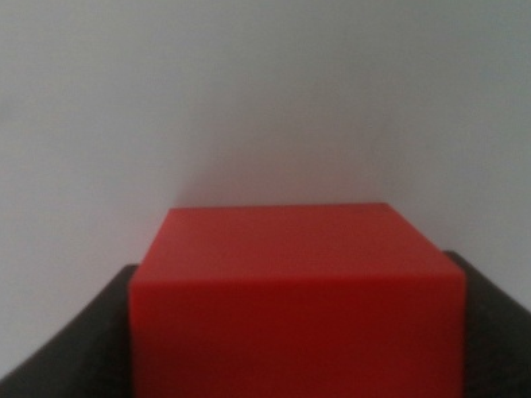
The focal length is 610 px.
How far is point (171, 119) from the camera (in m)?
0.138
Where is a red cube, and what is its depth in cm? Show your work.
Location: (297, 298)
Endpoints: (130, 300), (464, 300)
Size in the image = 464 - 130 = 334 px
Actual size ≈ 5.3 cm
Distance = focal length * actual size / size in the image = 610 * 5.3 / 334 = 9.7 cm
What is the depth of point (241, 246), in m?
0.112
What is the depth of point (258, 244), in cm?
11.3
